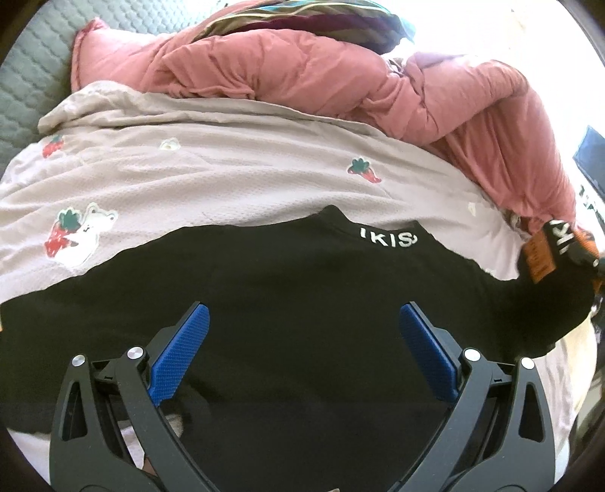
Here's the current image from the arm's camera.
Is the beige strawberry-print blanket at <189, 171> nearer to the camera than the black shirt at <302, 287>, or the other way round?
the black shirt
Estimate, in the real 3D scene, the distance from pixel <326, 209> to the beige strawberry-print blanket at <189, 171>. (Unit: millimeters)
176 mm
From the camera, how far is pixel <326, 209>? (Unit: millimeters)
268 mm
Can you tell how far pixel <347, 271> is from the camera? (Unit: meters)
0.220 m
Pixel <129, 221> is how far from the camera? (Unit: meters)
0.193 m
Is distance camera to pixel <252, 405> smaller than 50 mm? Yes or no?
no
